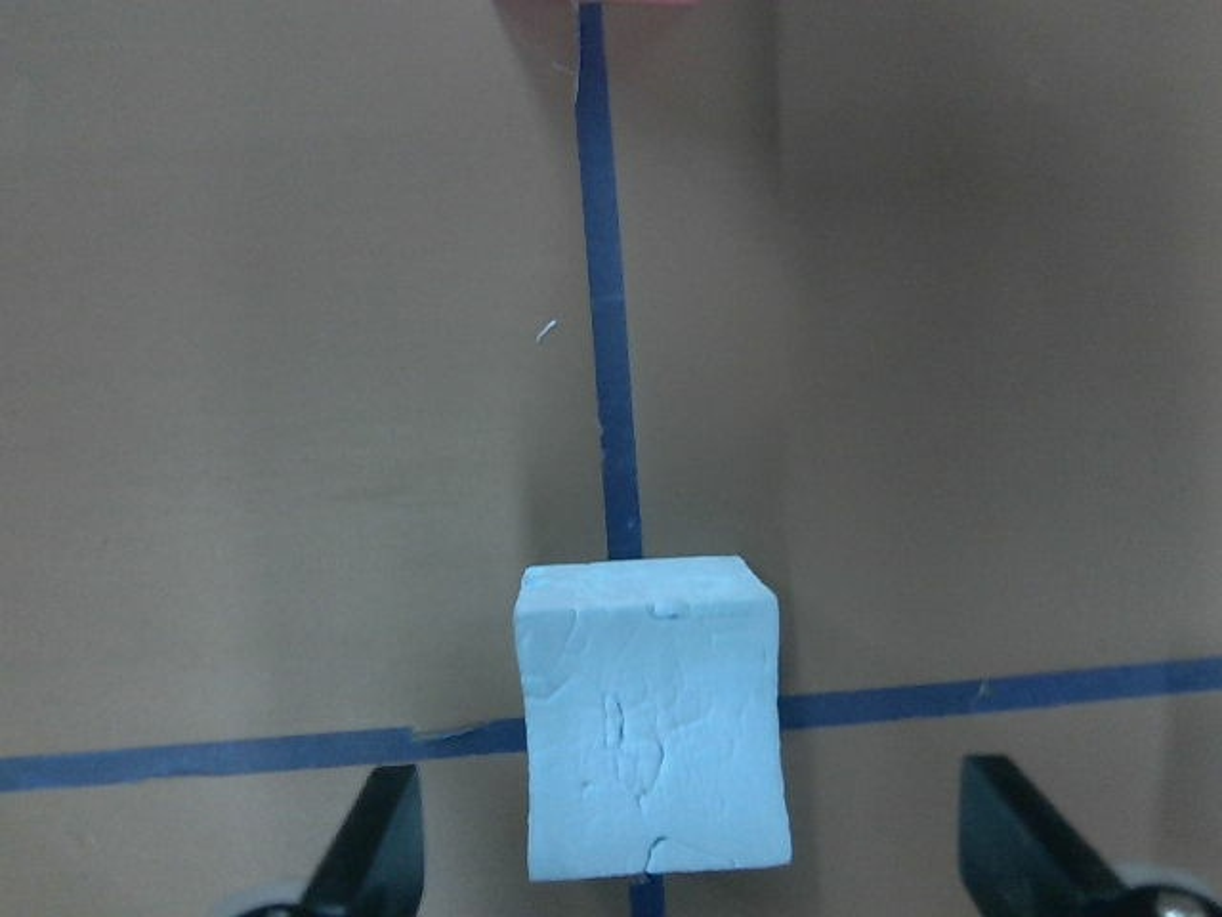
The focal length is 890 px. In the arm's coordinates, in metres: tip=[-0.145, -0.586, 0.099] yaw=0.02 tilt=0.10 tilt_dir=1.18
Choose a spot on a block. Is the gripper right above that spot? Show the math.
Block: pixel (646, 658)
Where the gripper would land: (668, 722)
Error right in the image: about -0.004 m
Error up in the image: about 0.014 m
Image right, in the arm's axes = (cos(yaw), sin(yaw)) = (cos(0.02), sin(0.02)) = (1.000, 0.020)
Image up, in the arm's axes = (-sin(yaw), cos(yaw)) = (-0.020, 1.000)
Move = error right * image right + error up * image up = -0.004 * (1.000, 0.020) + 0.014 * (-0.020, 1.000) = (-0.004, 0.014) m
New position = tip + move = (-0.145, -0.586) + (-0.004, 0.014) = (-0.149, -0.572) m
Distance to move = sqrt((-0.004)^2 + 0.014^2) = 0.015 m
Lined up (within 0.02 m)? 0.015 < 0.02, so yes
